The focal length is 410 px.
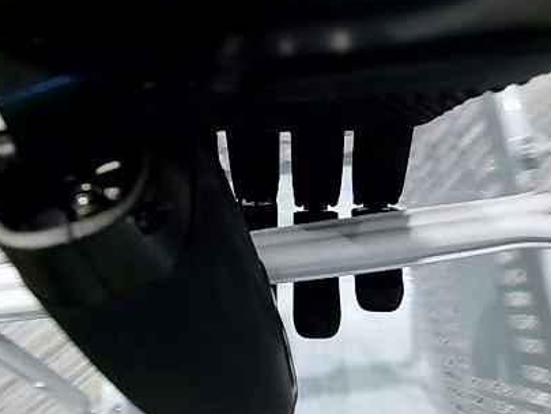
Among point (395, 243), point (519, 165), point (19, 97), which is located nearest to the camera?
point (19, 97)

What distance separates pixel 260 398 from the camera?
7.7 cm

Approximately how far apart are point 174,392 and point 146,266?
27 millimetres

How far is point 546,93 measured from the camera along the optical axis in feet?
2.82

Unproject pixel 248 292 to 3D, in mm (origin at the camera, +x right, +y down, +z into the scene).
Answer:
(-5, 15, 69)

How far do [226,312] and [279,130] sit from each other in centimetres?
3.6

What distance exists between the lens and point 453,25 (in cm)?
5.2

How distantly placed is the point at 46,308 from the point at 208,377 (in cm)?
2.8

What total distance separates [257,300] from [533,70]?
2.15 inches

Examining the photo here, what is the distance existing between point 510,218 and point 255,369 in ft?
0.28

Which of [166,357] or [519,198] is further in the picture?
[519,198]

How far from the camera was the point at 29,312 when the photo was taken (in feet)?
0.43

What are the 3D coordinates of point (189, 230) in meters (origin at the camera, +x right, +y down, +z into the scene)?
(-0.012, 0.004, 0.059)

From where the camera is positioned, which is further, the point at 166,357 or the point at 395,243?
the point at 395,243

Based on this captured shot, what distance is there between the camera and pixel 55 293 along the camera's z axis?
5.6cm

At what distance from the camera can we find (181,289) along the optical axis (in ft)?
0.20

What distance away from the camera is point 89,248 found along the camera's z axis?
0.05 m

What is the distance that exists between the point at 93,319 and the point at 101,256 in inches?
0.43

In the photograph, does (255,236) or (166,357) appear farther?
(255,236)

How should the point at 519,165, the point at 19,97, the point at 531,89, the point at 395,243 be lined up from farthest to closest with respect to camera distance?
1. the point at 531,89
2. the point at 519,165
3. the point at 395,243
4. the point at 19,97

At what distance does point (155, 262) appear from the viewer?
0.187 ft

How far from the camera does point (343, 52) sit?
0.05 metres

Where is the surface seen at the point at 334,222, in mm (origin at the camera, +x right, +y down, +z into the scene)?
(15, 4, 107)
